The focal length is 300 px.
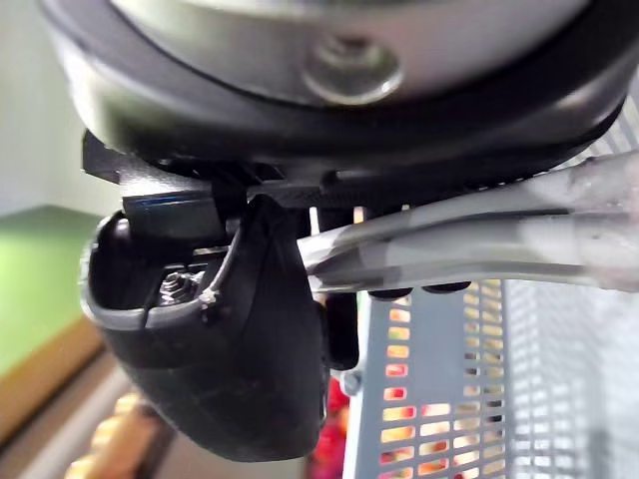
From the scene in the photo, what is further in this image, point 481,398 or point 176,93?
point 481,398

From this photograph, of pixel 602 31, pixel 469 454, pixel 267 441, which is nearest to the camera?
pixel 602 31

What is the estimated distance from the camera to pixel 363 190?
7.2 centimetres

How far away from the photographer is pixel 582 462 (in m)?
0.224

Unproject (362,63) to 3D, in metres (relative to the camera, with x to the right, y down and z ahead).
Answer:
(0.006, -0.028, 0.046)

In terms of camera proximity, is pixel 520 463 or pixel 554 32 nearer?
pixel 554 32

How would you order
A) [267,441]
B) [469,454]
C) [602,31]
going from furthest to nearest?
1. [469,454]
2. [267,441]
3. [602,31]

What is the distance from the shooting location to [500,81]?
1.97 inches

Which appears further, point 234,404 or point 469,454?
point 469,454

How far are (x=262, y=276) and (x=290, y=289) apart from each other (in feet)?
0.039

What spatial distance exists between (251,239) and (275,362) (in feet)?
0.086

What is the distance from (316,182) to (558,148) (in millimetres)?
50

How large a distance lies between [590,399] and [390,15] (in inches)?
12.43

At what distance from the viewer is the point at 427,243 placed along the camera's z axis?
0.081 m

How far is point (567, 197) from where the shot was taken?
0.217ft

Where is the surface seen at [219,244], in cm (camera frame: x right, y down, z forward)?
(-2.2, 0.0, 6.3)

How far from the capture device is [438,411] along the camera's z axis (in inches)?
9.04

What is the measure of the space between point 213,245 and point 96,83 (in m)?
0.033

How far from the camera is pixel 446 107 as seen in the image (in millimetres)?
52

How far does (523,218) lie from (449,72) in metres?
0.041

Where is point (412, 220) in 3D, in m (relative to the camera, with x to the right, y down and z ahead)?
(0.024, -0.007, 0.084)

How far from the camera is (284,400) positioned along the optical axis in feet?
0.222

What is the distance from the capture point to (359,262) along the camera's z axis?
0.092 metres
